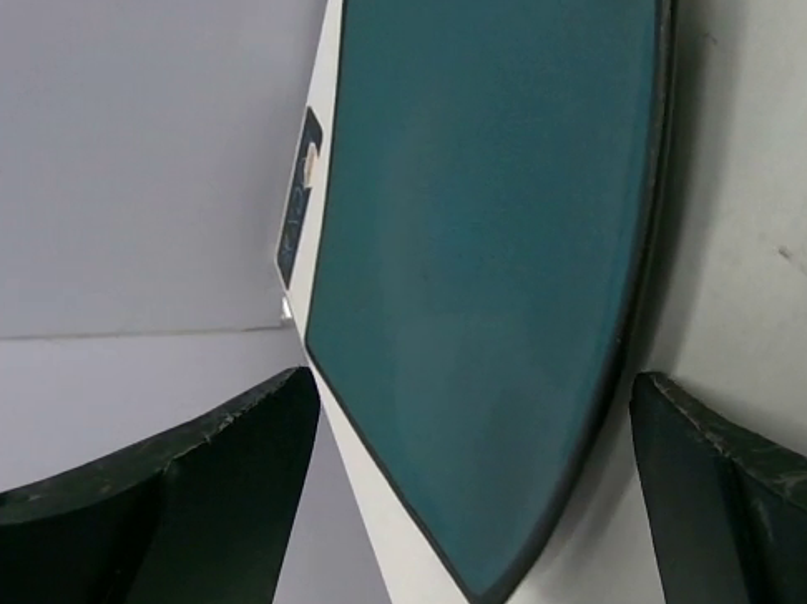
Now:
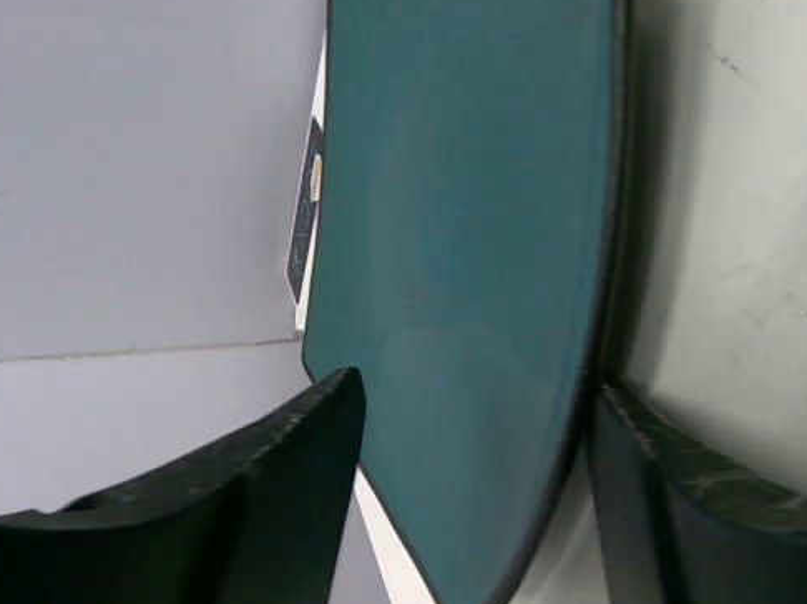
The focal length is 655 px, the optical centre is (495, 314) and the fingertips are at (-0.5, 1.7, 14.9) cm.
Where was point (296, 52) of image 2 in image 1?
[293, 44]
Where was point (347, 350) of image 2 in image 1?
[352, 333]
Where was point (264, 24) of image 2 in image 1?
[264, 15]
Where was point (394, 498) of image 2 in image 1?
[402, 475]
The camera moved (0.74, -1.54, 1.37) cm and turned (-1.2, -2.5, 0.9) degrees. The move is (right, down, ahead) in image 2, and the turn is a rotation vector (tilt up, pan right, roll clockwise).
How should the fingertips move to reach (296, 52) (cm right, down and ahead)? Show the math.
In image 1: (293, 44)
Lens distortion: small
With the camera's turn undone = (293, 44) rotated by (1.2, 2.5, -0.9) degrees = (318, 34)
Shift in x = 318 - 296 = 22 px
Pixels from centre = 318 - 495 = -177 px
Depth = (focal length * move right - pixels from centre * move ahead) / shift = (655 * 0.74 - (-177) * 1.37) / 22 = (484.7 - (-242.49)) / 22 = 727.19 / 22 = 33.1 cm
Right of the camera ≈ -10.1 cm
Down from the camera ≈ -13.4 cm
From the fingertips = (right, down, depth) - fingertips = (-10.1, -13.4, 33.1) - (-0.5, 1.7, 14.9) = (-9.6, -15.1, 18.2) cm
Between the fingers? no
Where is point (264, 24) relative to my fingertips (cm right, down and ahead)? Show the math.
In image 1: (264, 15)
Lens distortion: small
With the camera's turn undone = (264, 15) rotated by (1.2, 2.5, -0.9) degrees = (289, 6)
Shift in x = 289 - 264 = 25 px
Pixels from centre = 289 - 495 = -206 px
Depth = (focal length * move right - pixels from centre * move ahead) / shift = (655 * 0.74 - (-206) * 1.37) / 25 = (484.7 - (-282.22)) / 25 = 766.92 / 25 = 30.7 cm
Right of the camera ≈ -10.9 cm
Down from the camera ≈ -13.8 cm
From the fingertips = (right, down, depth) - fingertips = (-10.9, -13.8, 30.7) - (-0.5, 1.7, 14.9) = (-10.4, -15.5, 15.8) cm
Between the fingers? no
